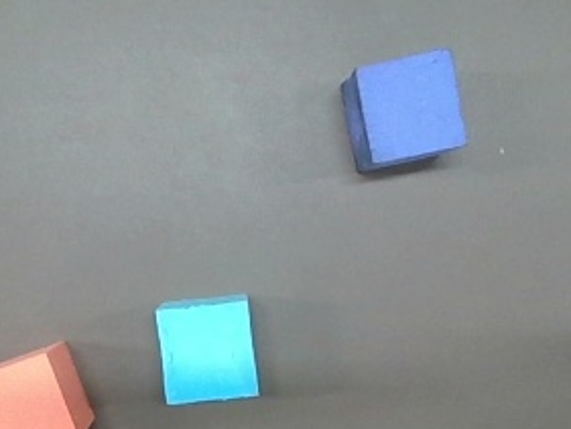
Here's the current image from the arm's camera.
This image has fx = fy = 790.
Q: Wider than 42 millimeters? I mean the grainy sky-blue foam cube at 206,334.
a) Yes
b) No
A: a
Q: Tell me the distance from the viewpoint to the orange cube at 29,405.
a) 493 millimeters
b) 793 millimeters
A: a
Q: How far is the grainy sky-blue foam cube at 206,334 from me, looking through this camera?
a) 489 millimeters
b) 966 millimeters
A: a
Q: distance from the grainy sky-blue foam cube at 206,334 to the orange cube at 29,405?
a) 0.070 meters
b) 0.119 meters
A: b
